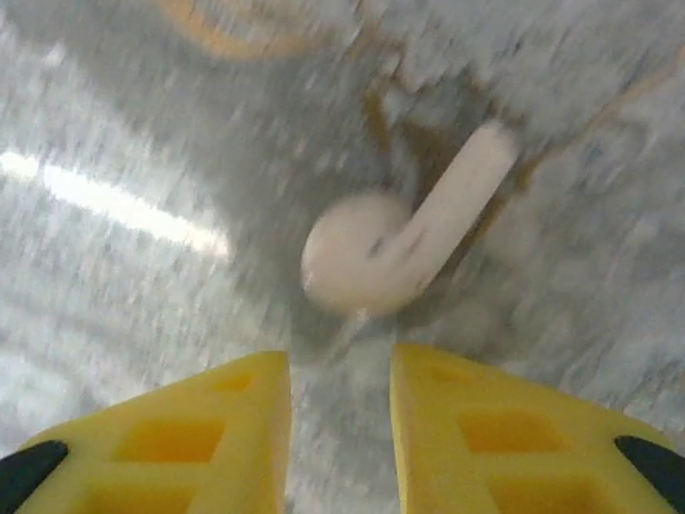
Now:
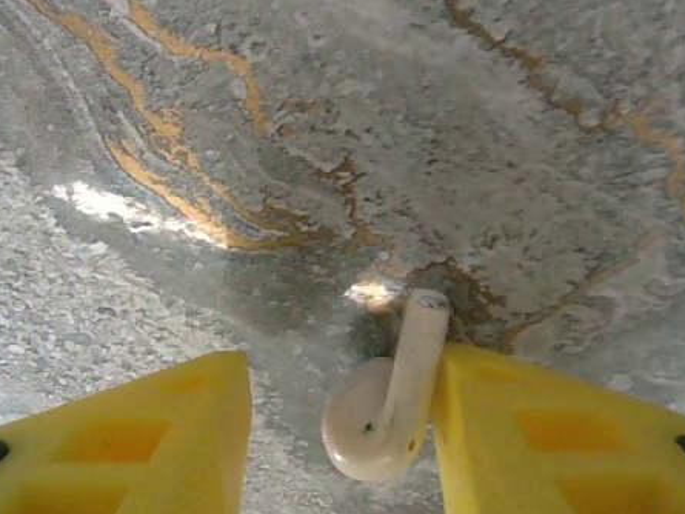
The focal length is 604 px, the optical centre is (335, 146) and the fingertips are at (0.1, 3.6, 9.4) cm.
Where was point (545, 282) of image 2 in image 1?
[572, 100]
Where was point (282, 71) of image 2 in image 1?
out of view
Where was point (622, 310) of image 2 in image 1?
[655, 136]
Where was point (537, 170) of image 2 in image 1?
out of view
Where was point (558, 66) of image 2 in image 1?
out of view
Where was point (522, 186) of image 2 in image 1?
out of view
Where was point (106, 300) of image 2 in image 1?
[58, 129]
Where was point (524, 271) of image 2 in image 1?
[550, 86]
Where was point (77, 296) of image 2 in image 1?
[23, 123]
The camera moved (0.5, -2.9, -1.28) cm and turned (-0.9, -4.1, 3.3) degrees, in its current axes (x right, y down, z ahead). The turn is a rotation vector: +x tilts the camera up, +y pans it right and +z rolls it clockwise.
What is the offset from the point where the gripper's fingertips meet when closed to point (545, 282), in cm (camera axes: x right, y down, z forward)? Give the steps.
In image 1: (572, 100)
Lens distortion: small
Corrected for the turn = (572, 100) rotated by (0.9, 4.1, -3.3) degrees = (620, 74)
Shift in y = 74 - 282 = -208 px
Pixels from centre = 74 - 146 = -72 px
Depth = (focal length * move down - pixels from centre * move ahead) / shift = (604 * (-2.9) - (-72) * (-1.28)) / (-208) = (-1751.6 - 92.16) / (-208) = -1843.76 / (-208) = 8.9 cm
Right of the camera = (x - centre x) * depth / focal length = (545 - 335) * 8.9 / 604 = 3.1 cm
Down from the camera = (y - centre y) * depth / focal length = (282 - 146) * 8.9 / 604 = 2.0 cm
From the fingertips = (right, down, depth) - fingertips = (3.1, 2.0, 8.9) - (0.1, 3.6, 9.4) = (3.0, -1.6, -0.5) cm
Between the fingers? maybe
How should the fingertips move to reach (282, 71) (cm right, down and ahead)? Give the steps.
In image 1: out of view, so can't triangulate
Depth by eye ~ 8.3 cm
Right of the camera = (x - centre x) * depth / focal length = (282 - 335) * 8.3 / 604 = -0.7 cm
Down from the camera = (y - centre y) * depth / focal length = (71 - 146) * 8.3 / 604 = -1.0 cm
From the fingertips = (right, down, depth) - fingertips = (-0.7, -1.0, 8.3) - (0.1, 3.6, 9.4) = (-0.8, -4.6, -1.1) cm
Between the fingers? no
